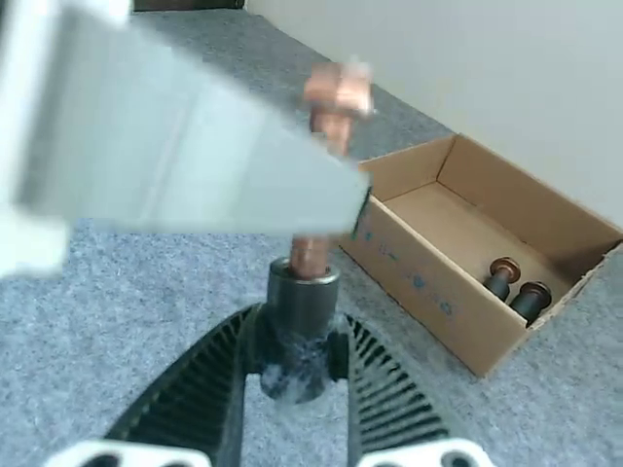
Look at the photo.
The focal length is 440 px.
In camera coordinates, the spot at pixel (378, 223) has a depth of 11 inches.
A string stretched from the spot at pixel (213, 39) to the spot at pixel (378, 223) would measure 17 inches.
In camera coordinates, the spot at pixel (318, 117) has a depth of 4 inches.
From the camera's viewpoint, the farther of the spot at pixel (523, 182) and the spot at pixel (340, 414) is the spot at pixel (523, 182).
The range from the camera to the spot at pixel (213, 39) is 22 inches.
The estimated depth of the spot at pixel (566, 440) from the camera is 9 inches.
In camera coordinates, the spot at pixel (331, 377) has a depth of 4 inches.
